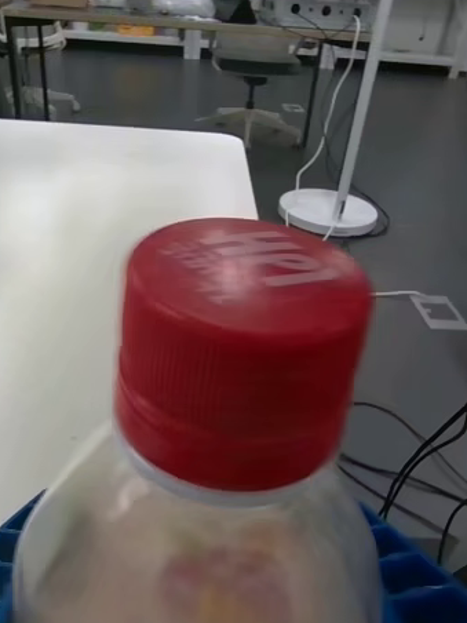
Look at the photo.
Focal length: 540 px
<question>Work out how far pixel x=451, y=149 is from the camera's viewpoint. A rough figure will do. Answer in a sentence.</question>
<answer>Along the camera's viewing axis, pixel x=451, y=149 is 3.7 m out.</answer>
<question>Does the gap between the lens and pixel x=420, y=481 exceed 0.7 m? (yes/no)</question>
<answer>Yes.</answer>
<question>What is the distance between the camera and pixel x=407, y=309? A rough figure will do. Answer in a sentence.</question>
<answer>In this image, the depth of pixel x=407, y=309 is roughly 2.0 m.</answer>
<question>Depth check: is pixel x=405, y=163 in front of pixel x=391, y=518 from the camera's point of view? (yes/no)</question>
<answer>No.</answer>
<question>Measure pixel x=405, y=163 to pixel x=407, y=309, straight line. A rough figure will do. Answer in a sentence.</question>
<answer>The estimated distance from pixel x=407, y=309 to pixel x=405, y=163 is 1.7 m.</answer>
